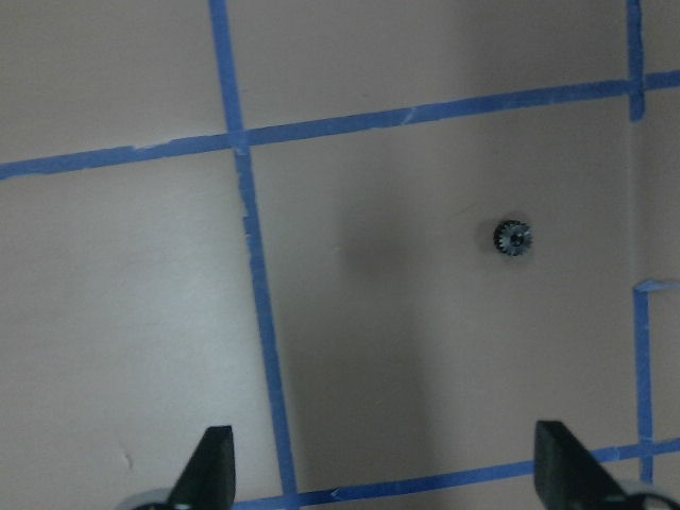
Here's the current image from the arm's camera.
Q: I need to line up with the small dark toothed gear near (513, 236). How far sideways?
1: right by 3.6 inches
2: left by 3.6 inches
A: 1
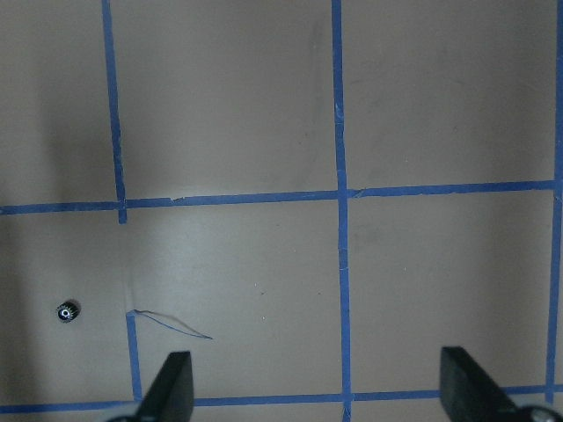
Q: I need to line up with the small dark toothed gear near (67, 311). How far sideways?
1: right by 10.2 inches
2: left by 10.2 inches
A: 2
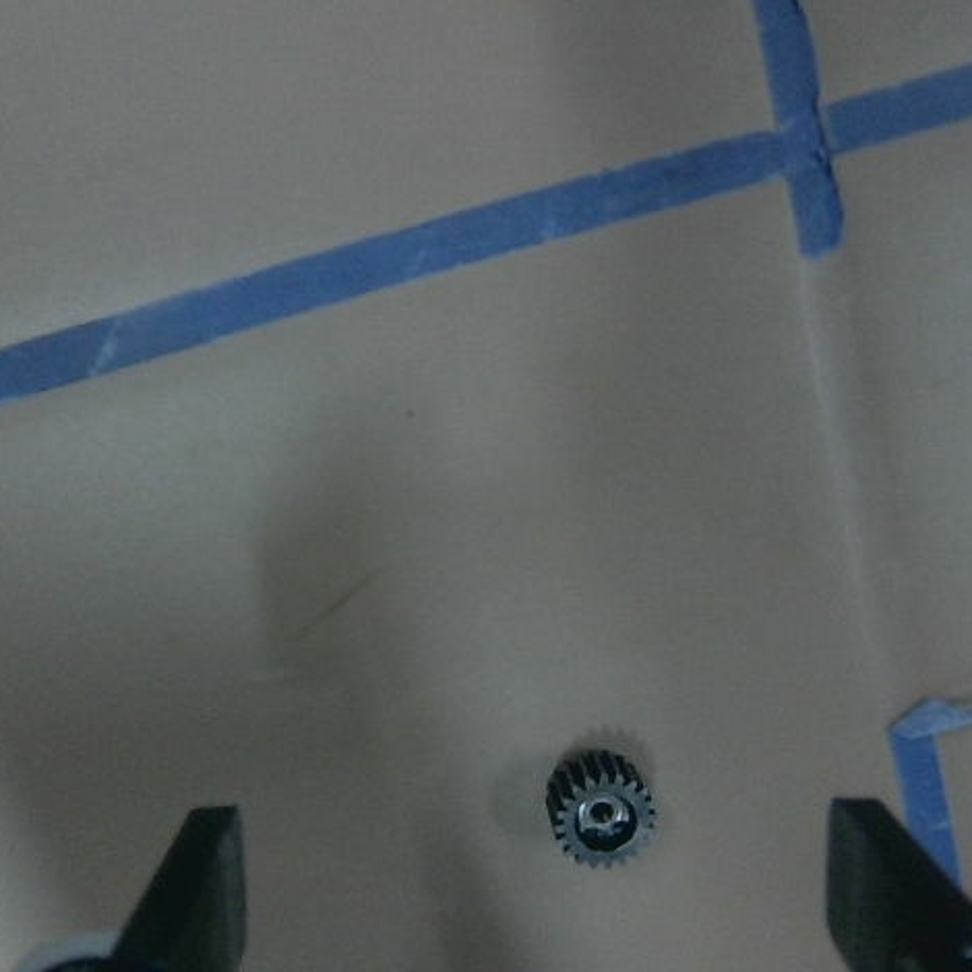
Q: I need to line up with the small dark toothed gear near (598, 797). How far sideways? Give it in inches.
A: right by 0.7 inches
